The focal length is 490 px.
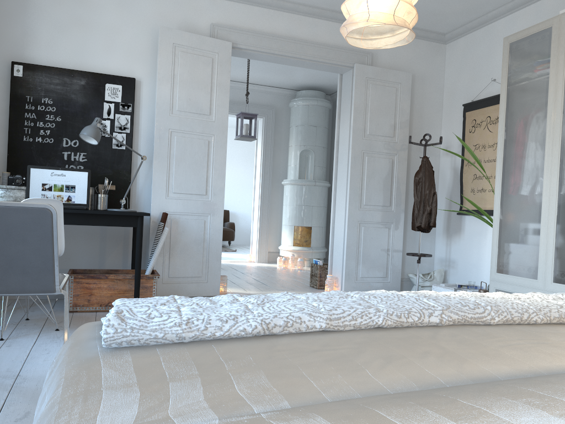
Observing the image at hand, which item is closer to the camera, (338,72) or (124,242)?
(124,242)

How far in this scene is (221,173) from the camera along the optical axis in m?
4.48

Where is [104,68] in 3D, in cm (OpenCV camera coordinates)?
(-153, -130, 418)

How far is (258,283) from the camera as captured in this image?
18.3 feet

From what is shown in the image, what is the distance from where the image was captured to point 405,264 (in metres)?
5.27

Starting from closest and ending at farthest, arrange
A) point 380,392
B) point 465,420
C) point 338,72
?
point 465,420
point 380,392
point 338,72

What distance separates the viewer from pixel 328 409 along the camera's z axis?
57 cm

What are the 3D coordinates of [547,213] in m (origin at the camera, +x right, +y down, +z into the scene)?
(1.72, -0.05, 3.17)

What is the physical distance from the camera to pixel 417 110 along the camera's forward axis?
17.3ft

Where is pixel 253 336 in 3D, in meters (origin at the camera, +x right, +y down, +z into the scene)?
(-0.06, 0.23, 0.97)

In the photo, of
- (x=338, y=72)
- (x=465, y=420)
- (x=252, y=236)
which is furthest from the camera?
(x=252, y=236)

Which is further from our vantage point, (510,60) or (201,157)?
(510,60)

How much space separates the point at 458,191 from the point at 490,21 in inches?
65.6

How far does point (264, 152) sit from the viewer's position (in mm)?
7809

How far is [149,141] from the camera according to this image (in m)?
4.33

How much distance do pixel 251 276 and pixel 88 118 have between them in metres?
2.84

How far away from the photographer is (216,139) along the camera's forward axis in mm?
4439

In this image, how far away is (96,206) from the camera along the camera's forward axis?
3909 mm

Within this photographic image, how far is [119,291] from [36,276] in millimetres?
1808

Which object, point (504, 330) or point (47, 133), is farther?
point (47, 133)

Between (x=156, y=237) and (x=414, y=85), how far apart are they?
3.15 m

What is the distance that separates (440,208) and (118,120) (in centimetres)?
341

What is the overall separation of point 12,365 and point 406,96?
4284 millimetres
